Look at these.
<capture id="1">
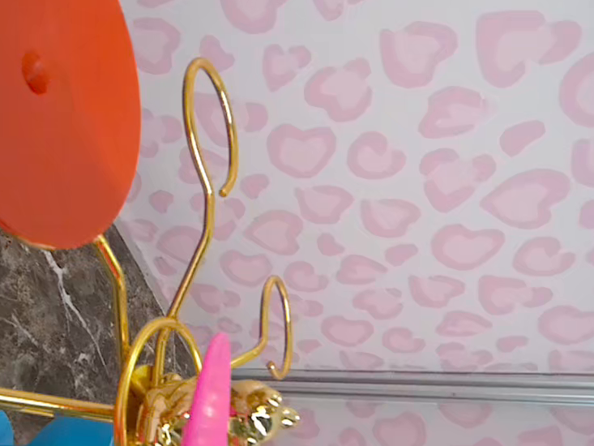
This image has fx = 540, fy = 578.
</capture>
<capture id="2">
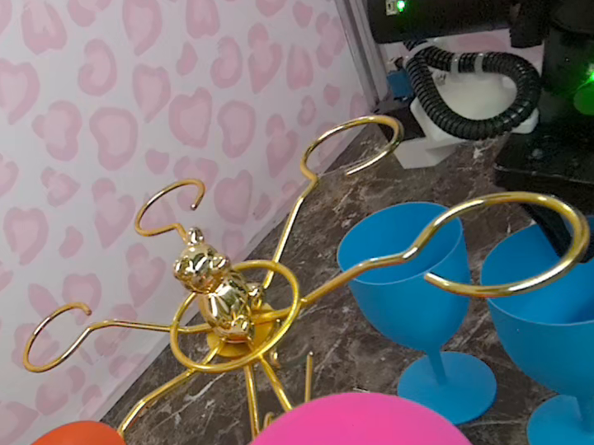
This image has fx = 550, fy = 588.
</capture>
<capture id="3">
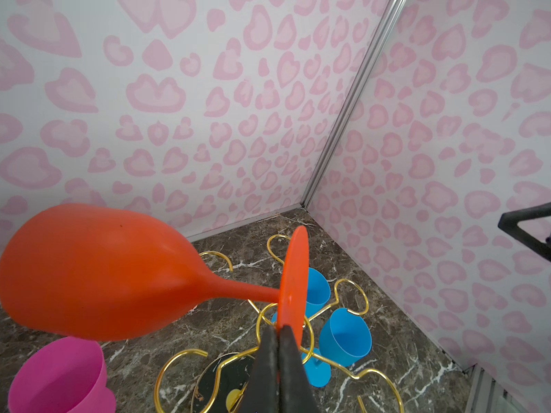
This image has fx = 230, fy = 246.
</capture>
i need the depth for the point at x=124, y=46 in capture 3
36.3 cm
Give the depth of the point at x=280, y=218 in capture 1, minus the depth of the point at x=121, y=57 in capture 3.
33.3 cm
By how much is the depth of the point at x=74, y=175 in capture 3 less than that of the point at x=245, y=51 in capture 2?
39.1 cm
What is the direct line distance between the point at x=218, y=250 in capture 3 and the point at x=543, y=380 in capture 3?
90.1 cm
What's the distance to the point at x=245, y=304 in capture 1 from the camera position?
81.3 cm
